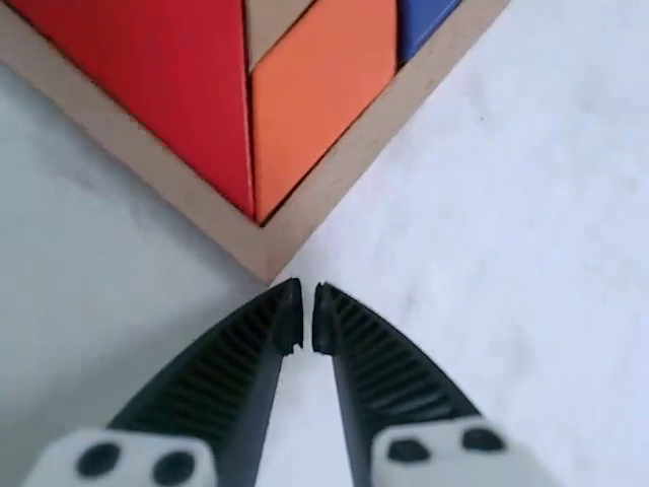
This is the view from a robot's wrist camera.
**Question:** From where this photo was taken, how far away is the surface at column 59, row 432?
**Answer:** Approximately 0.112 meters

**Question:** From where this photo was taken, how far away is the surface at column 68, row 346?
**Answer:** Approximately 0.111 meters

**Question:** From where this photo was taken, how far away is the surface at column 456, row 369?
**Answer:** Approximately 0.129 meters

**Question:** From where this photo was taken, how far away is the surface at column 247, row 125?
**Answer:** Approximately 0.103 meters

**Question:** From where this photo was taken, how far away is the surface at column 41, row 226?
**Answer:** Approximately 0.109 meters

